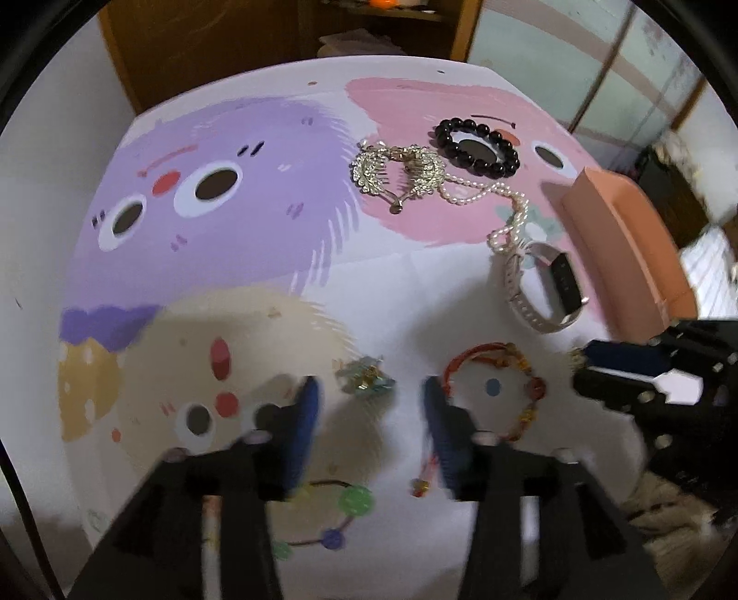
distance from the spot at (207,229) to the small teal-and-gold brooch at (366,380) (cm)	16
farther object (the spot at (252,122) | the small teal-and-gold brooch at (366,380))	spot at (252,122)
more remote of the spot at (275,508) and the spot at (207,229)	spot at (207,229)
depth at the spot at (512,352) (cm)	15
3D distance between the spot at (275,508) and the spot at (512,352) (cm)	16
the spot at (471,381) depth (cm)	15
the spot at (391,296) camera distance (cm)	17
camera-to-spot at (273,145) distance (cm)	22
